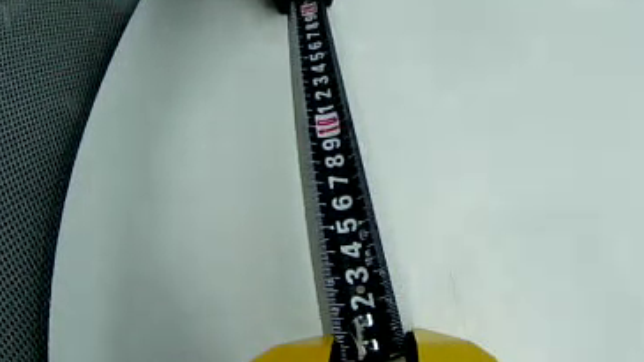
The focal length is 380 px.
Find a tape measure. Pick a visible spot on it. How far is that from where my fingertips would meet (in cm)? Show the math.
Where the fingertips would meet: pixel (374, 330), depth ~ 12.5 cm
Tape measure: pixel (341, 212), depth ~ 14.5 cm
Forward = object depth - fingertip depth = 14.5 - 12.5 = 2.0 cm
Right of the fingertips ~ -1.3 cm
Down from the fingertips ~ -4.1 cm
Straight-line distance = sqrt(forward**2 + right**2 + down**2) = sqrt(2.0**2 + (-1.3)**2 + (-4.1)**2) = 4.7 cm
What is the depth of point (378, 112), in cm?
18.4
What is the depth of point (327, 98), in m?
0.178
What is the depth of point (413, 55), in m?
0.206
